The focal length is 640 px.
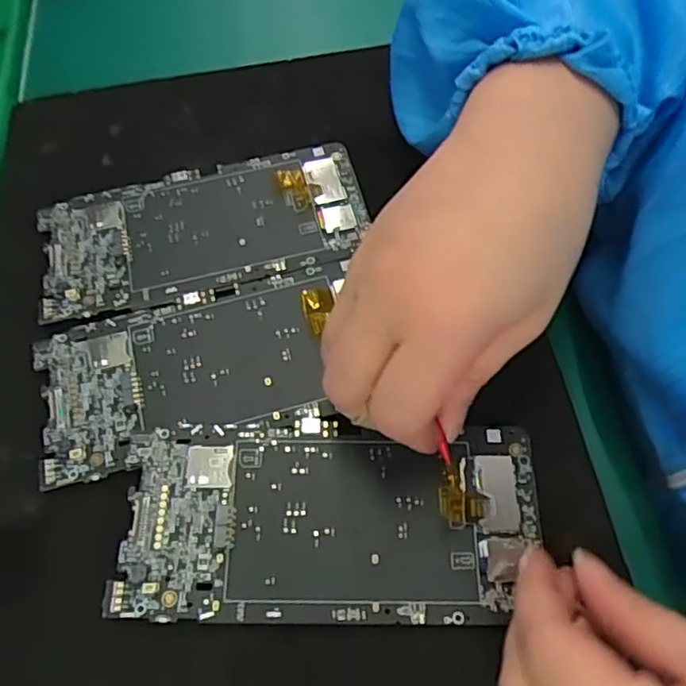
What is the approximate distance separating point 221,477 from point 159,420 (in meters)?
0.039

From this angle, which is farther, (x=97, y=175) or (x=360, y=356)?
(x=97, y=175)

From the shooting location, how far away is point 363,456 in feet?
0.822

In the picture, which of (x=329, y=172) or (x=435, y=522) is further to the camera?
(x=329, y=172)

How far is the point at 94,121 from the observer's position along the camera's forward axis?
36.0cm

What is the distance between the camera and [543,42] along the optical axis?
0.212m

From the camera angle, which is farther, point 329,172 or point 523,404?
point 329,172

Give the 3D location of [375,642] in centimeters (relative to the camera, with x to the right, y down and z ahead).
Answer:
(1.2, 10.5, 22.3)

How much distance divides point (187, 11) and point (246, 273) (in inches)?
13.79

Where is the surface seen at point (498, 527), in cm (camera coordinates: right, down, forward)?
(5.8, 6.9, 23.8)

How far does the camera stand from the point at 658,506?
0.262 m

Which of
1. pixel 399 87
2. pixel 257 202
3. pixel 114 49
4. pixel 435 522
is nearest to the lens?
pixel 435 522

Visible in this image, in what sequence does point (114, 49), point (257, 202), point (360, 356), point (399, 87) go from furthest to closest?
point (114, 49), point (257, 202), point (399, 87), point (360, 356)

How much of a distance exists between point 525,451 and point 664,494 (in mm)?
64

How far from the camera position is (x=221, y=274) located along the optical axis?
0.974 feet

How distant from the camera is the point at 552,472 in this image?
25.2 centimetres

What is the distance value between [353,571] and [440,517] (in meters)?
0.038

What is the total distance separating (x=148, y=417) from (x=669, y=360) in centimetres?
19.8

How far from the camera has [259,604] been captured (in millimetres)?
227

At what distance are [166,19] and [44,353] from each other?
1.245ft

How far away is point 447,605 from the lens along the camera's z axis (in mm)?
227

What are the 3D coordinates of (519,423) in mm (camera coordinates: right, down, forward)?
(71, 32, 256)

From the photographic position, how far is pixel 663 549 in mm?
254
